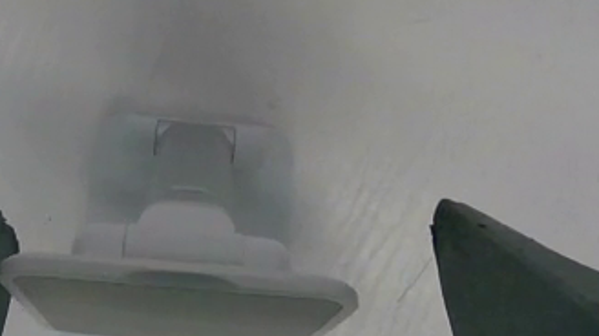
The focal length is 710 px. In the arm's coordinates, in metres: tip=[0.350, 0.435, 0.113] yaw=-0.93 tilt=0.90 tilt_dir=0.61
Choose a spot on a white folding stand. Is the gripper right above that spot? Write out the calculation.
White folding stand: pixel (181, 313)
Going straight down, the gripper lands at: (219, 199)
Offset right in the picture ≈ -0.009 m
Offset up in the picture ≈ -0.018 m
Picture right, in the arm's axes = (cos(yaw), sin(yaw)) = (cos(-0.93), sin(-0.93)) = (0.598, -0.802)
Picture up, in the arm's axes = (-sin(yaw), cos(yaw)) = (0.802, 0.598)
Move = offset right · picture right + offset up · picture up = -0.009 · (0.598, -0.802) + (-0.018) · (0.802, 0.598) = (-0.020, -0.004) m
New position = tip + move = (0.350, 0.435) + (-0.020, -0.004) = (0.330, 0.431) m
Length of the move = √((-0.020)² + (-0.004)²) = 0.02040 m
Lined up (within 0.02 m)? 0.02040 ≥ 0.02, so no
